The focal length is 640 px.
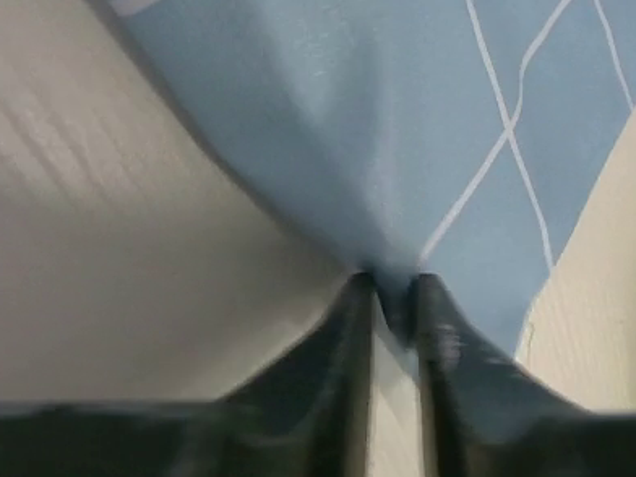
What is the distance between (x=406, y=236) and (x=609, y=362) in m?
0.17

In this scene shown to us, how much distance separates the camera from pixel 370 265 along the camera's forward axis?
0.475 feet

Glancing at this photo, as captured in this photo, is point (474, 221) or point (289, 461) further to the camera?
point (474, 221)

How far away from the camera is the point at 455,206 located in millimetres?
164

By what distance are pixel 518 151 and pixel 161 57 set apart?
0.377 ft

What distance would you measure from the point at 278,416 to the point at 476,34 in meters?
0.12

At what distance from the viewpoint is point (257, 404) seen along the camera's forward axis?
7.8 centimetres

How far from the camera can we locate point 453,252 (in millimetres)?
167

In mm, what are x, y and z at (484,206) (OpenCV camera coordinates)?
(47, -9, 174)

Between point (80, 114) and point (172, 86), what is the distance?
0.02 metres

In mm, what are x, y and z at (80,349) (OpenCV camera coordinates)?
(-37, 17, 105)

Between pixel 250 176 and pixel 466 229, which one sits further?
pixel 466 229

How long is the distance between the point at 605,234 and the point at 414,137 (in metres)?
0.14

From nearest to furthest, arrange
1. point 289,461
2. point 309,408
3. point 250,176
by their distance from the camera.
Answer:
point 289,461
point 309,408
point 250,176

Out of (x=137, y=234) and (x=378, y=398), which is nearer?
(x=137, y=234)

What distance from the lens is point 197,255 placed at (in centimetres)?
11.7

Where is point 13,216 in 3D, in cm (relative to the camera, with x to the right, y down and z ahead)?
(-4.2, -0.3, 9.4)

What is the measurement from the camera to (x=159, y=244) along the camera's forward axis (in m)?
0.11

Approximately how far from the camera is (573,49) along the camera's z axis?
198 mm

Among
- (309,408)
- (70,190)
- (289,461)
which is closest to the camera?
(289,461)

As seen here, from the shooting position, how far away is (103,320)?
0.11 meters

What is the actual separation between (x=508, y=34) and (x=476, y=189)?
1.79 inches

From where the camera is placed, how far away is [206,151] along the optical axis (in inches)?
4.59
